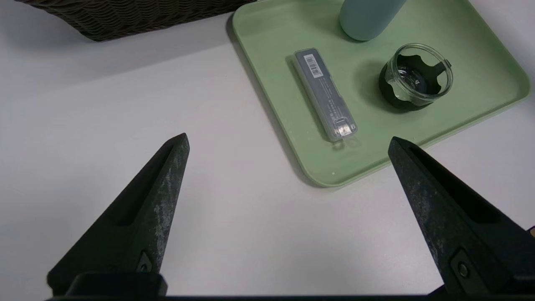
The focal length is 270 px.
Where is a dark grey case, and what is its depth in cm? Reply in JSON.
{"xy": [325, 94], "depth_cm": 32.7}
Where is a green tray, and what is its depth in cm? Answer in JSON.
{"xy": [480, 38], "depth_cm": 42.0}
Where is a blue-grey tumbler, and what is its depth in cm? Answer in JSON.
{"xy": [368, 19], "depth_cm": 33.8}
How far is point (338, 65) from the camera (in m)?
0.362
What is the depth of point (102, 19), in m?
0.288
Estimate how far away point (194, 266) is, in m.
0.262
